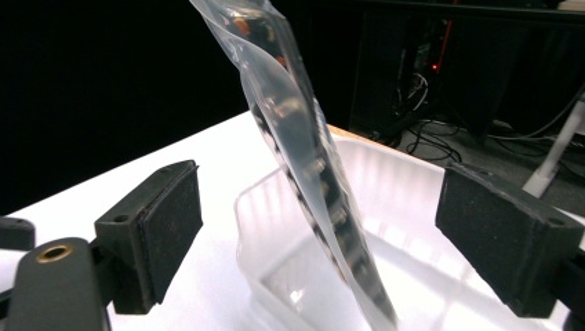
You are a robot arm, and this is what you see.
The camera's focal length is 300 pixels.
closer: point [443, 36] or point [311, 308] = Point [311, 308]
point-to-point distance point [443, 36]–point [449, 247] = 182.6cm
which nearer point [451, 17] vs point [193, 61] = Point [451, 17]
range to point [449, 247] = 24.5cm
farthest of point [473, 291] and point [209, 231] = Point [209, 231]
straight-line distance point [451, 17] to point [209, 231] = 93.3cm
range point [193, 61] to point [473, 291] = 115.8cm
